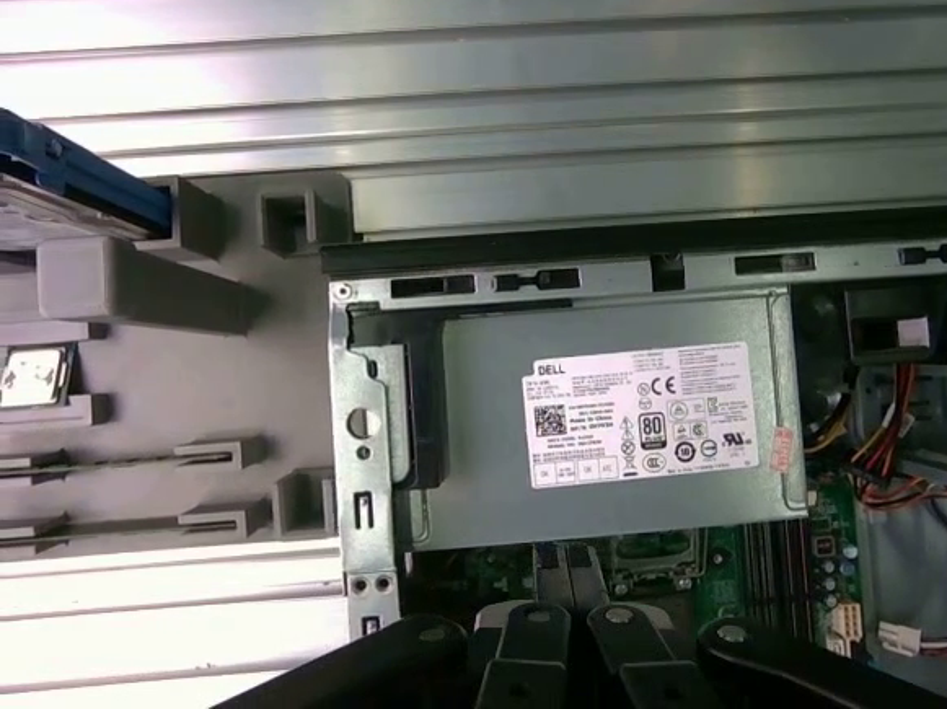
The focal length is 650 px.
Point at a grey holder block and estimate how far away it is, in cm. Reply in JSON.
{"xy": [92, 277], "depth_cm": 22.5}
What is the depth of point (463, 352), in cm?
21.5
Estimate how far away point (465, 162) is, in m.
0.378
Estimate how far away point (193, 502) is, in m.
0.357
